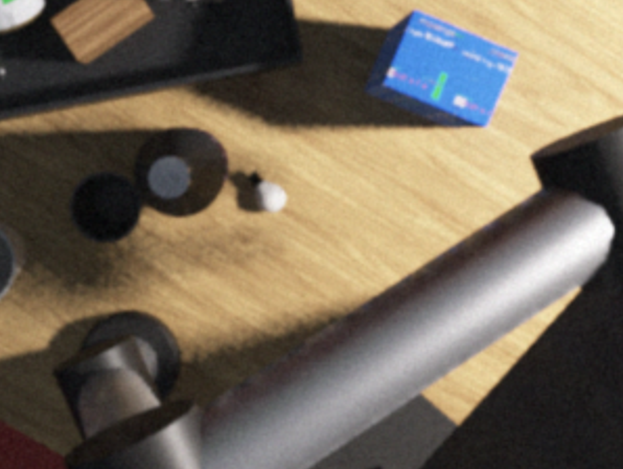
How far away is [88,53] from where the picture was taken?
1.073m

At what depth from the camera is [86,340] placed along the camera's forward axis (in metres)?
1.120

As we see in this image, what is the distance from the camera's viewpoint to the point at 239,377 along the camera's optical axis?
45.87 inches

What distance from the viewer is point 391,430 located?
1.168 metres

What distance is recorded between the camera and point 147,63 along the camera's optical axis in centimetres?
112.9

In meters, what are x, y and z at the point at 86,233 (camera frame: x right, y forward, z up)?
(-0.208, 1.059, 0.001)

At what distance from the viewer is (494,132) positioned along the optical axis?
1.156 m

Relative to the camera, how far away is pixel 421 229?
3.809 ft

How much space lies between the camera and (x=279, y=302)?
3.807 ft

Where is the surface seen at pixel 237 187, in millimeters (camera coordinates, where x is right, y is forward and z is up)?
(-74, 1148, 47)

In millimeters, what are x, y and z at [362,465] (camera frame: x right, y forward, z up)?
(52, 1169, -235)

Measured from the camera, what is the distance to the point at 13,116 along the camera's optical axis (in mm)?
1063
